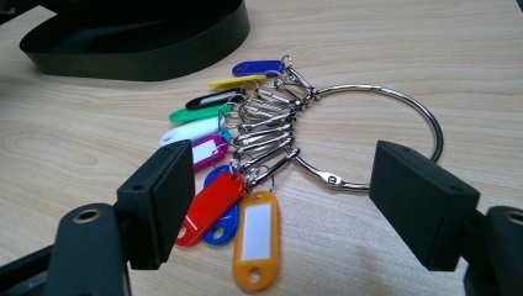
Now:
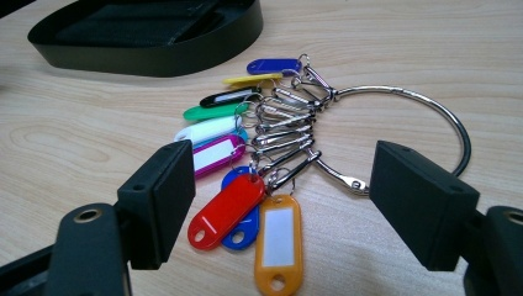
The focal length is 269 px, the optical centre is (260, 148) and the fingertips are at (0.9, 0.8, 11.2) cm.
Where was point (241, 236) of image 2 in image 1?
[220, 232]
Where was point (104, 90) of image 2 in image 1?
[94, 95]
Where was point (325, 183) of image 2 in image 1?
[303, 179]
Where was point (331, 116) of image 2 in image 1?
[311, 115]
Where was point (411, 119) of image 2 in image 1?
[388, 115]
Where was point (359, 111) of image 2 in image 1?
[339, 109]
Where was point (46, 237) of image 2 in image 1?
[34, 239]
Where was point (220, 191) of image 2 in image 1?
[202, 190]
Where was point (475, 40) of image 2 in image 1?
[452, 38]
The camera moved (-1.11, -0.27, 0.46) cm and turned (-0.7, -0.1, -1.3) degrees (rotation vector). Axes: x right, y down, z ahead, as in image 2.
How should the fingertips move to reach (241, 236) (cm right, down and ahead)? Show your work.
In image 1: (220, 232)
Lens distortion: small
Corrected for the turn = (220, 232) rotated by (0.7, 0.1, 1.3) degrees = (219, 227)
Parallax in x = 219 - 241 = -22 px
Pixels from centre = 219 - 260 = -41 px
Depth = (focal length · move right - pixels from centre · move ahead) / parallax = (269 · (-1.11) - (-41) · 0.46) / (-22) = (-298.59 - (-18.86)) / (-22) = -279.73 / (-22) = 12.7 cm
Right of the camera = (x - centre x) · depth / focal length = (241 - 260) · 12.7 / 269 = -0.9 cm
Down from the camera = (y - centre y) · depth / focal length = (236 - 148) · 12.7 / 269 = 4.2 cm
Offset = (right, down, depth) - fingertips = (-0.9, 4.2, 12.7) - (0.9, 0.8, 11.2) = (-1.8, 3.4, 1.5) cm
Is that point where the fingertips would close? no
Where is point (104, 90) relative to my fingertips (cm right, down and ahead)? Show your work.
In image 1: (94, 95)
Lens distortion: small
Corrected for the turn = (94, 95) rotated by (0.7, 0.1, 1.3) degrees = (96, 88)
Parallax in x = 96 - 104 = -8 px, too small to triangulate
Depth by eye ≈ 25.0 cm
Right of the camera ≈ -14.7 cm
Down from the camera ≈ -5.5 cm
Offset = (right, down, depth) - fingertips = (-14.7, -5.5, 25.0) - (0.9, 0.8, 11.2) = (-15.6, -6.3, 13.8) cm
Is that point where the fingertips would close? no
